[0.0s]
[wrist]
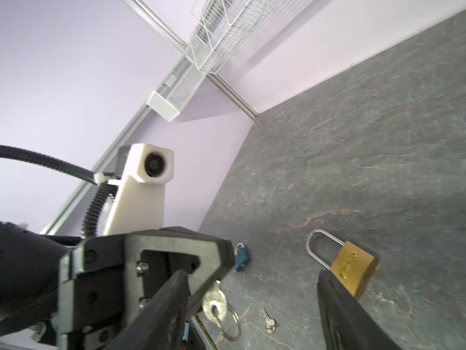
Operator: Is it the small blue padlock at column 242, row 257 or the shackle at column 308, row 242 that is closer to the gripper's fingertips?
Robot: The shackle.
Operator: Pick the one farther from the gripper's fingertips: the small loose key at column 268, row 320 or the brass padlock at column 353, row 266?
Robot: The small loose key.
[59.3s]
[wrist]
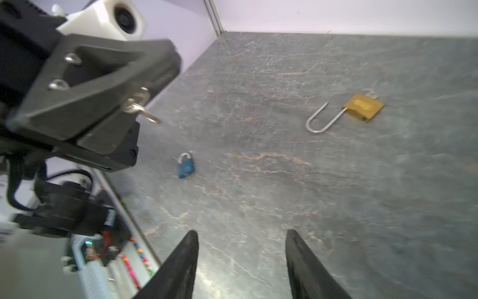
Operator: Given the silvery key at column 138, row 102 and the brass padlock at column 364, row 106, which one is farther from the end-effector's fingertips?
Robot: The brass padlock.
